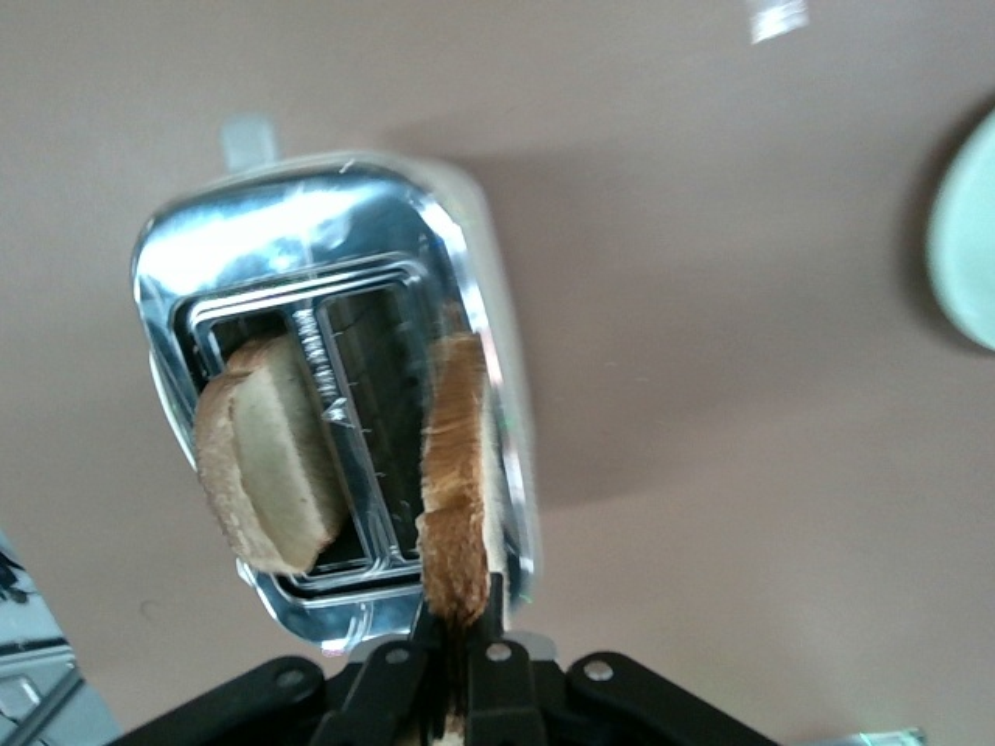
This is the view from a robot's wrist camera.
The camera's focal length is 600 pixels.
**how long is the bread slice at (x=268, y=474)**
4.0 inches

